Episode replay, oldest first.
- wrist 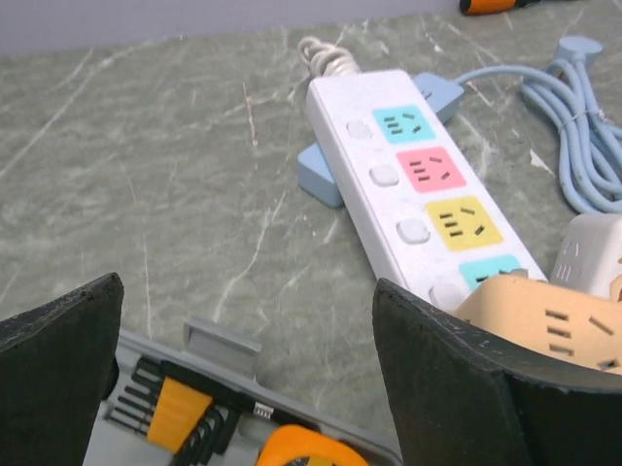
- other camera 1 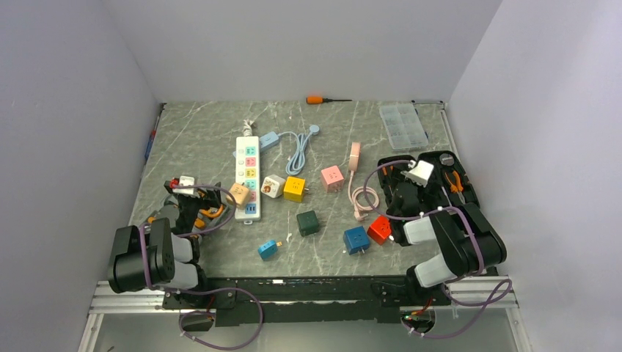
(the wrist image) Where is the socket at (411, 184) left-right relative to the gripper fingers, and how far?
Right by 9.3 centimeters.
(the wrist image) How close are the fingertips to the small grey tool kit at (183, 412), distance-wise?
Approx. 9.2 centimeters.
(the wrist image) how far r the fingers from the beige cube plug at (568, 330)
Approx. 10.8 centimeters.
